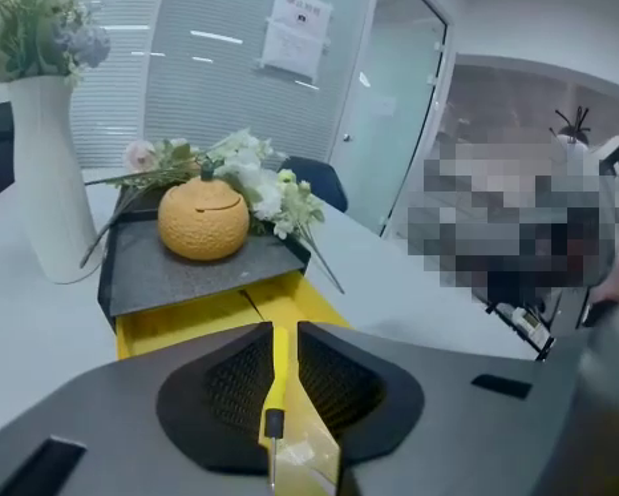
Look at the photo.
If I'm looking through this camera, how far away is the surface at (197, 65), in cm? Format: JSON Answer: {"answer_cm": 60.3}
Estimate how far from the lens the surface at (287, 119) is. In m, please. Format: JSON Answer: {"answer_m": 0.976}
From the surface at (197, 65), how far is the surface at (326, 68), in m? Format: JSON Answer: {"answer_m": 0.706}
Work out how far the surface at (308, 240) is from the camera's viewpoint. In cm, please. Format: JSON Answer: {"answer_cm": 37.0}
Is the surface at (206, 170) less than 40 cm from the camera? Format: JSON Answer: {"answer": true}
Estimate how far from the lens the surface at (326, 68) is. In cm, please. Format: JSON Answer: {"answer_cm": 88.4}
